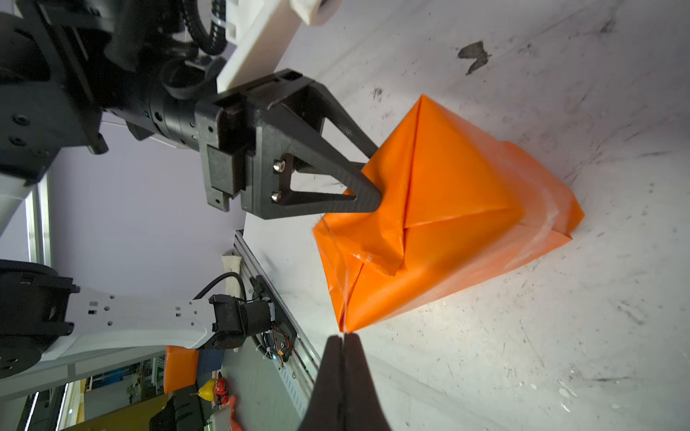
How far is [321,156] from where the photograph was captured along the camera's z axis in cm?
13.3

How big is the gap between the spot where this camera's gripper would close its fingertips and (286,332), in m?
0.435

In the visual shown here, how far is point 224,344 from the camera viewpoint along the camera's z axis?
1.457 ft

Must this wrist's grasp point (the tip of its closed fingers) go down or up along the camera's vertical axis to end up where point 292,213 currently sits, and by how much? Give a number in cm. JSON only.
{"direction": "up", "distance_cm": 4.7}

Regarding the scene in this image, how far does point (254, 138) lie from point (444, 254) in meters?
0.118

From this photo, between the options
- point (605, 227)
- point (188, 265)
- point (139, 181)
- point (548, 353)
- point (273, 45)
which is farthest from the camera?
point (188, 265)

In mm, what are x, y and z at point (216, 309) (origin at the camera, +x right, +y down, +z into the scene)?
(-220, 167, 430)

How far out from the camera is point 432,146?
0.401ft

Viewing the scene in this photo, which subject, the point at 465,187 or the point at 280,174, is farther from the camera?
the point at 280,174

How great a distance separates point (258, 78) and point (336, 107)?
0.054m

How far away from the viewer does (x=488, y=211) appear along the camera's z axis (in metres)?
0.100

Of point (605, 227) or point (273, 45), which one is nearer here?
point (273, 45)

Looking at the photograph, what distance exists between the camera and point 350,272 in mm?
152

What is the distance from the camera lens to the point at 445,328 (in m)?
0.245

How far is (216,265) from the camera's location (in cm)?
76.9

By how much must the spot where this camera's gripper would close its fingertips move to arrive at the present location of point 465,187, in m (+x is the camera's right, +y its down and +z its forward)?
(0.056, -0.059, 0.013)

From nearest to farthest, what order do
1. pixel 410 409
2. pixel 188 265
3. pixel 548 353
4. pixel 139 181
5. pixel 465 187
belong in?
pixel 465 187, pixel 548 353, pixel 410 409, pixel 139 181, pixel 188 265

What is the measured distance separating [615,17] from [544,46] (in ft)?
0.123

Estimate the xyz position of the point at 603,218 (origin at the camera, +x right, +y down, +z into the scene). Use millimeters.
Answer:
(179, 7, 165)

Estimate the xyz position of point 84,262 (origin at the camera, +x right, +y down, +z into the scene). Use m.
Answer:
(-0.600, 0.120, 0.568)

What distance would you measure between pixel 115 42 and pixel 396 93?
26.0cm

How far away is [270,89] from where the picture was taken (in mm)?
146

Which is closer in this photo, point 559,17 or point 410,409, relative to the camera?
point 559,17

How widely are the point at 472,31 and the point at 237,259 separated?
71.1 centimetres

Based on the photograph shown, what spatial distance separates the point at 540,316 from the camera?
189mm

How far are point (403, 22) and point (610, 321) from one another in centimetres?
33.1

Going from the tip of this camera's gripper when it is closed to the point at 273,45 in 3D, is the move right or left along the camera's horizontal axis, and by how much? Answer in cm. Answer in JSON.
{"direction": "left", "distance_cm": 3.6}
